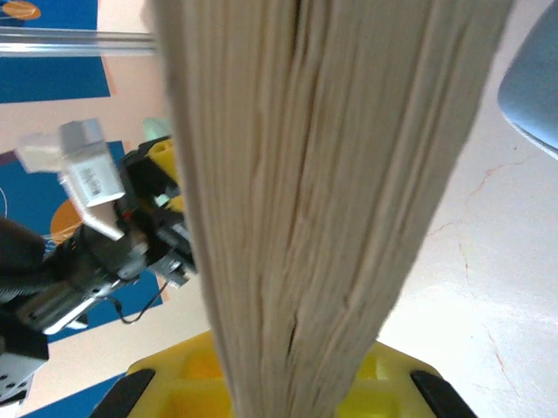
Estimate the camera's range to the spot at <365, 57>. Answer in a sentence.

In this image, the depth of the spot at <365, 57> is roughly 4.8 cm.

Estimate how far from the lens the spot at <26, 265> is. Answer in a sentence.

Along the camera's viewing axis, the spot at <26, 265> is 23.4 cm out.

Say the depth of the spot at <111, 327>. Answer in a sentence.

From the viewpoint of this photo, the spot at <111, 327> is 78.4 cm away.

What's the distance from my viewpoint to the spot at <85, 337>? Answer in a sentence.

The z-distance from the camera to the spot at <85, 337> is 75.8 cm.

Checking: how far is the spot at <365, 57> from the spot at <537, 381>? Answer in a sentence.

The actual distance between the spot at <365, 57> and the spot at <537, 381> is close to 29.4 cm.

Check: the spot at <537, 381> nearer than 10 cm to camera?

nope

